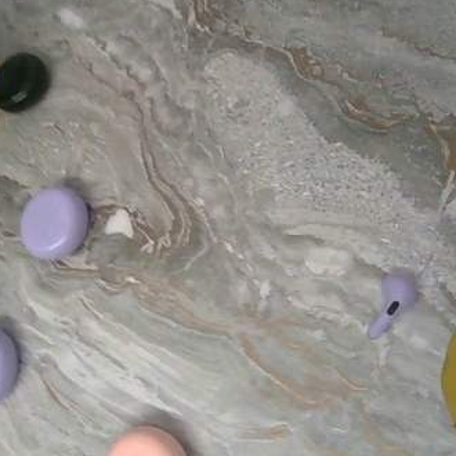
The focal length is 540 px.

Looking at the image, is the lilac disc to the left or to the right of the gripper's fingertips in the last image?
Left
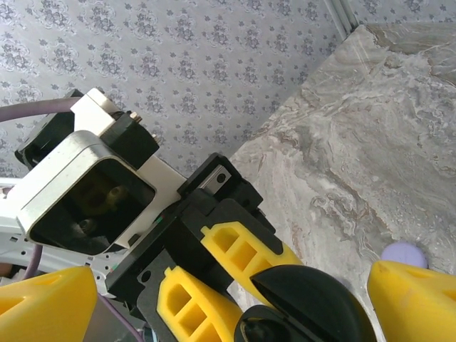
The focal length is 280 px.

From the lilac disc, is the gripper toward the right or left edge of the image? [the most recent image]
Left
